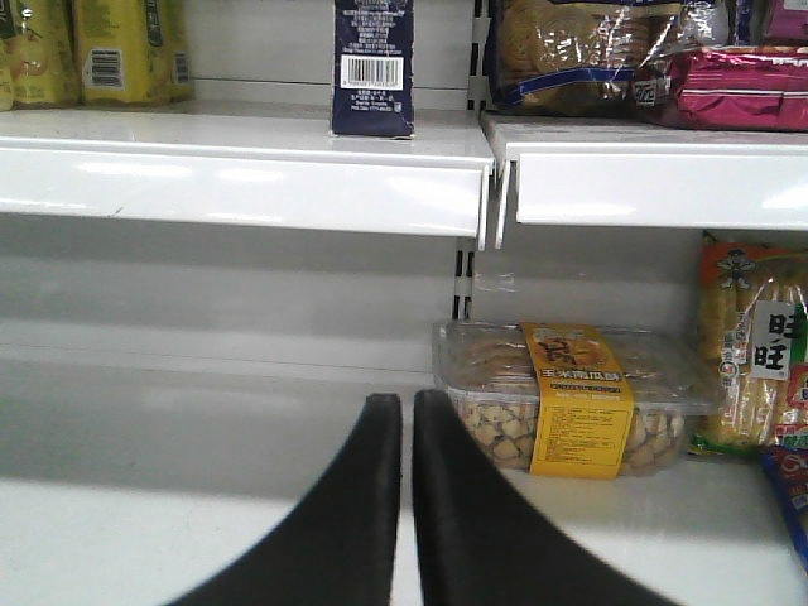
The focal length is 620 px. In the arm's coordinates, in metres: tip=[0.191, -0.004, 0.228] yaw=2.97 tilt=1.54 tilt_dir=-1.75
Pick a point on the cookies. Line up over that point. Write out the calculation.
Cookies: pixel (373, 71)
Where the gripper would land: below the image
Error right in the image ≈ -0.014 m
Error up in the image ≈ 0.225 m
Image right, in the arm's axes = (cos(yaw), sin(yaw)) = (cos(2.97), sin(2.97)) = (-0.985, 0.171)
Image up, in the arm's axes = (-sin(yaw), cos(yaw)) = (-0.171, -0.985)
Move = error right × image right + error up × image up = -0.014 × (-0.985, 0.171) + 0.225 × (-0.171, -0.985) = (-0.025, -0.224) m
Target = tip + move = (0.191, -0.004) + (-0.025, -0.224) = (0.166, -0.228) m
Distance to move = √((-0.025)² + (-0.224)²) = 0.225 m
Lined up to begin with (within 0.02 m)? 0.225 ≥ 0.02, so no
